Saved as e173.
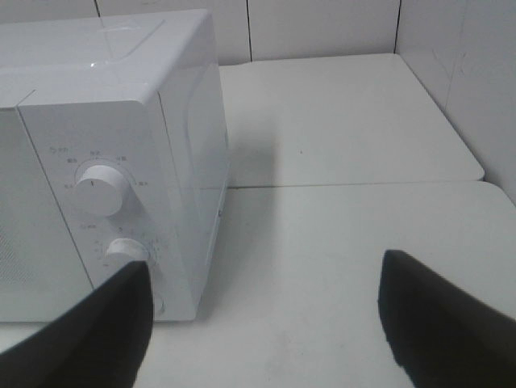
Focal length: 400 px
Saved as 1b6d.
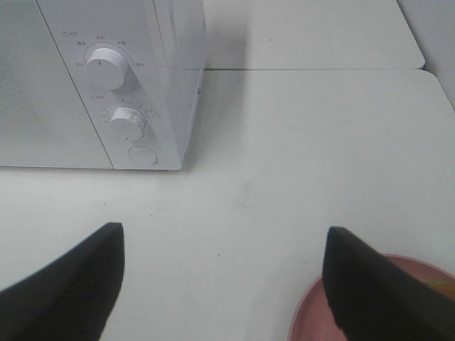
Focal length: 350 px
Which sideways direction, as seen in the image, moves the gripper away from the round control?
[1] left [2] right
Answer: 2
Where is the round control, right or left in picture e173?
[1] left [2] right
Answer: 1
